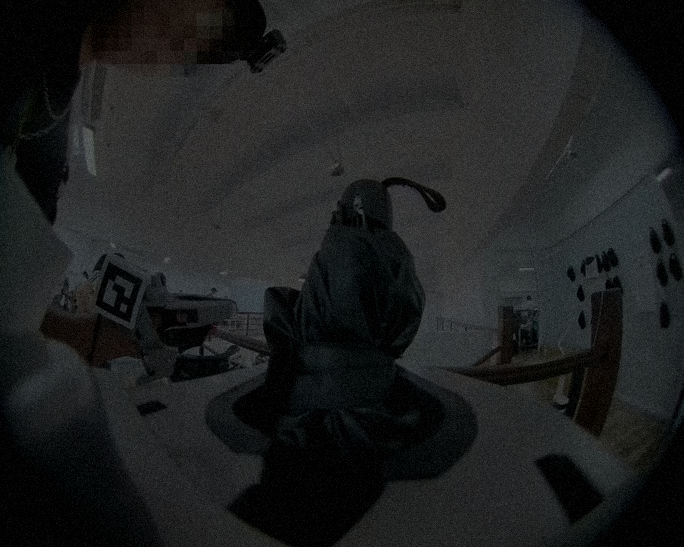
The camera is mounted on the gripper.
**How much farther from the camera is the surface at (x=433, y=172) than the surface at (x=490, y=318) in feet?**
Roughly 1.2 feet farther from the camera.

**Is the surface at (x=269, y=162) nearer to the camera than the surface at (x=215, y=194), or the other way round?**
Going with the surface at (x=269, y=162).

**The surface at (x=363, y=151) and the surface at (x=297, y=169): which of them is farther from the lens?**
The surface at (x=297, y=169) is the more distant one.

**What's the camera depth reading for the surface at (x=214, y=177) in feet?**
Estimated at 7.7 feet.

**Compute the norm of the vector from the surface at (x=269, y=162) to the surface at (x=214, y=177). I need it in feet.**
About 4.1 feet.

